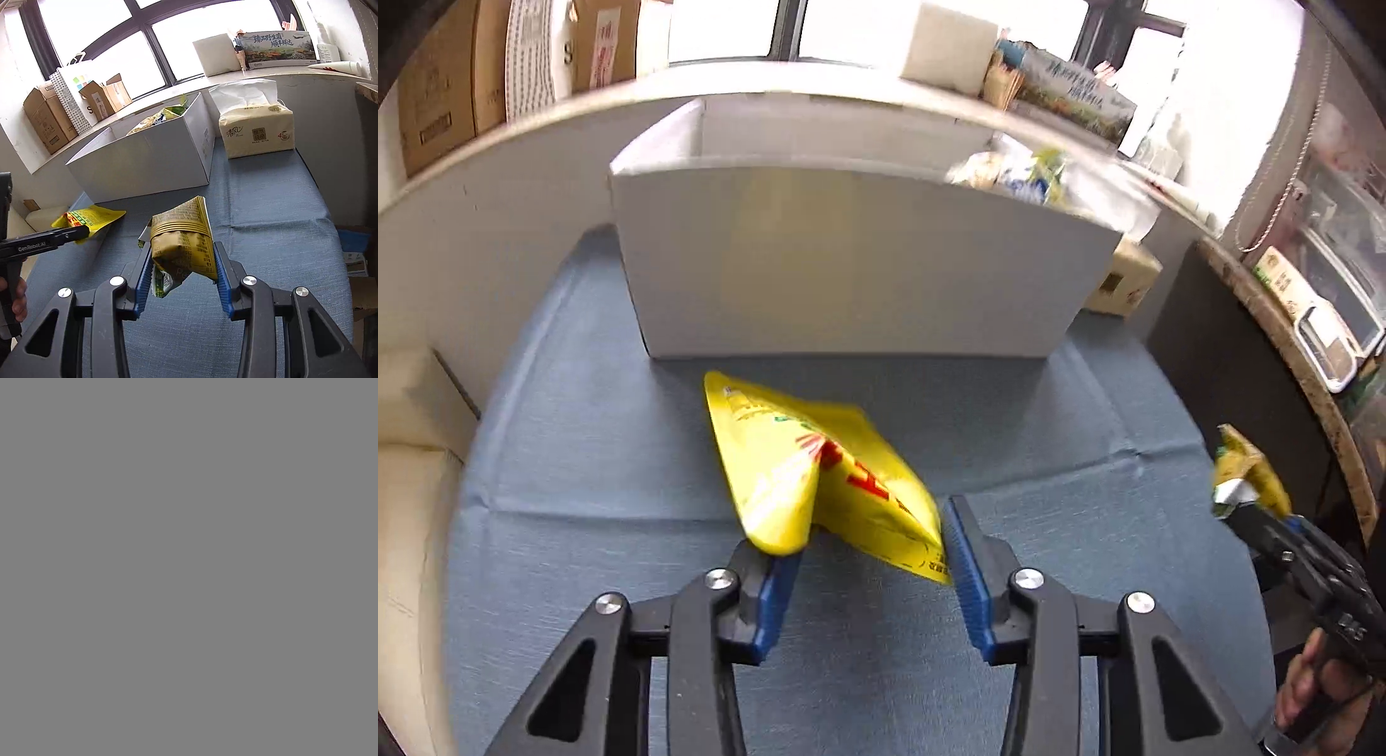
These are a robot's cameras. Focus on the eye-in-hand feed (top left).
Q: Depth reading at the spot at [254, 120], in mm? Roughly is fine. Just the number.
A: 274
Q: please estimate depth for the white box near [153, 163]
I need it in mm. Roughly is fine. Just the number.
A: 285
Q: Give an estimate of the distance between the white box near [153, 163] and the brown-gold snack bag near [182, 241]. I need it in mm. Roughly is fine. Just the number.
A: 208
Q: How far away from the viewer does the blue-covered desk near [271, 209] sit, in mm? Roughly is fine. Just the number.
A: 211
Q: How far apart are the tissue pack near [254, 131] and the blue-covered desk near [271, 209] in real space, point to point, in mm? Roughly is fine. Just the number.
A: 147
